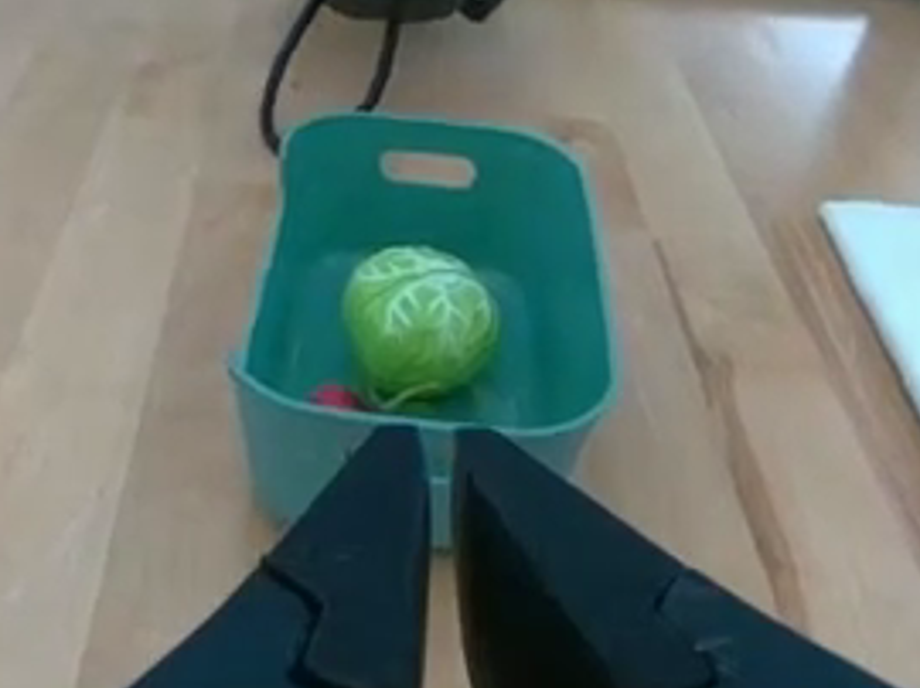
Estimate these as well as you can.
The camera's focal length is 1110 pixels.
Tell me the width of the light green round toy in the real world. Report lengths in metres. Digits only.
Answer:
0.045
